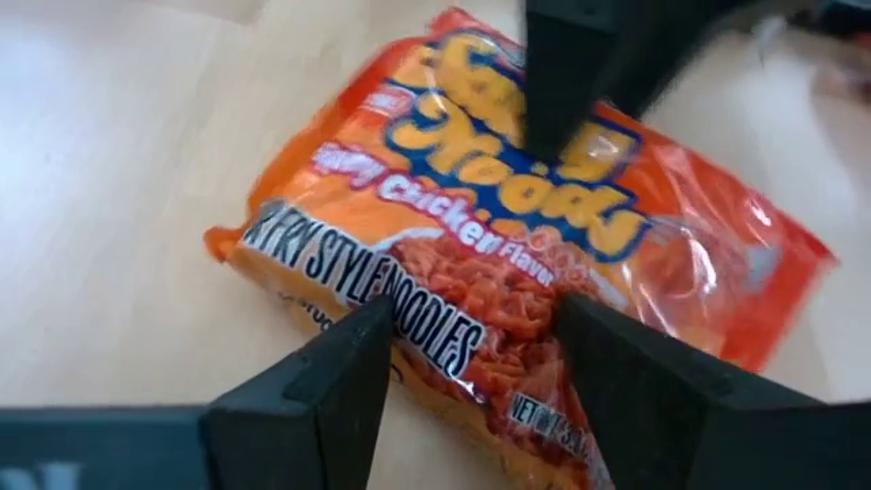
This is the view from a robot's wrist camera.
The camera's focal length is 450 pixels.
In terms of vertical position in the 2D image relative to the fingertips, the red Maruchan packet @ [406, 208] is further up.
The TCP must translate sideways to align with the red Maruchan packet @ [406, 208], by 0.018m left.
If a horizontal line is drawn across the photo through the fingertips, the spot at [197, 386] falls below it.
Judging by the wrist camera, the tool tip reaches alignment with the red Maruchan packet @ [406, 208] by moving up.
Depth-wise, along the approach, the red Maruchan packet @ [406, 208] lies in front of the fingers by 0.014m.
